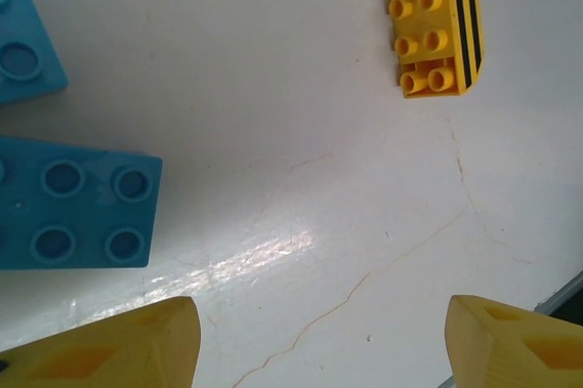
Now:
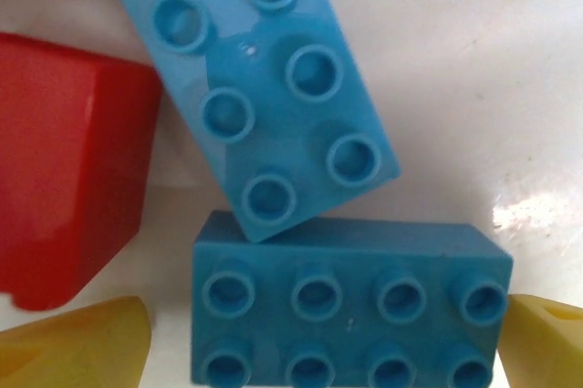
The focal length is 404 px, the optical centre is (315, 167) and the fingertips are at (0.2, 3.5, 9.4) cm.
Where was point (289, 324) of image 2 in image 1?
out of view
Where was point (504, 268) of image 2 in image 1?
[154, 166]
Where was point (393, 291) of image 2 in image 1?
[56, 171]
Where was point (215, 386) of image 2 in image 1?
out of view
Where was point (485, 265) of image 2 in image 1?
[138, 161]
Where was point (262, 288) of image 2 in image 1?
out of view
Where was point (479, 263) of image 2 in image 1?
[133, 159]
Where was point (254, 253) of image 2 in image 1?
out of view
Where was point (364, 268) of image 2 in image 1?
[30, 154]
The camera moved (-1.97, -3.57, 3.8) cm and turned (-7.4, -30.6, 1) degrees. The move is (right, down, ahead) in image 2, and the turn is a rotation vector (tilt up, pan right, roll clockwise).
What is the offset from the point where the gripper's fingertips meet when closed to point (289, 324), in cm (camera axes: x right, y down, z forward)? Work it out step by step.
In image 1: out of view, so can't triangulate
Depth ≈ 7.8 cm
Right of the camera = (x - centre x) · depth / focal length = (289 - 315) · 7.8 / 404 = -0.5 cm
Down from the camera = (y - centre y) · depth / focal length = (324 - 167) · 7.8 / 404 = 3.0 cm
Offset = (right, down, depth) - fingertips = (-0.5, 3.0, 7.8) - (0.2, 3.5, 9.4) = (-0.7, -0.5, -1.6) cm
Is that point where the fingertips would close? maybe
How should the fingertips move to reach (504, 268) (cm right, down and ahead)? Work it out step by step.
In image 1: (154, 166)
Lens distortion: small
With the camera's turn undone = (154, 166) rotated by (7.4, 30.6, -1) degrees = (378, 115)
Disparity in y = 115 - 268 = -153 px
Pixels from centre = 115 - 167 = -52 px
Depth = (focal length · move down - pixels from centre · move ahead) / disparity = (404 · (-3.57) - (-52) · 3.8) / (-153) = (-1442.28 - (-197.6)) / (-153) = -1244.68 / (-153) = 8.1 cm
Right of the camera = (x - centre x) · depth / focal length = (504 - 315) · 8.1 / 404 = 3.8 cm
Down from the camera = (y - centre y) · depth / focal length = (268 - 167) · 8.1 / 404 = 2.0 cm
Offset = (right, down, depth) - fingertips = (3.8, 2.0, 8.1) - (0.2, 3.5, 9.4) = (3.6, -1.5, -1.3) cm
Is that point where the fingertips would close? maybe
